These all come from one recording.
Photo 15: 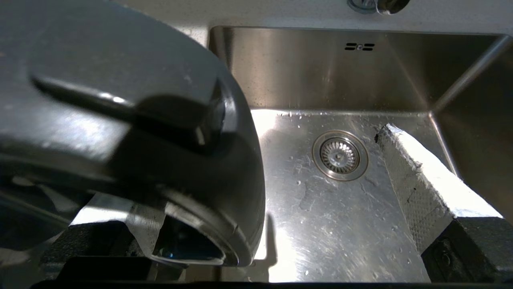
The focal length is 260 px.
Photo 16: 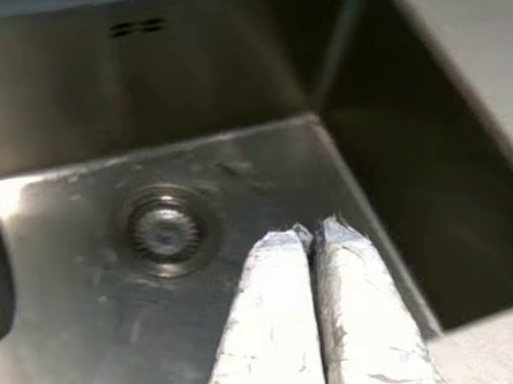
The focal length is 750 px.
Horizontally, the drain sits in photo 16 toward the left.
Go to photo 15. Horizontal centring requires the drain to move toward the left.
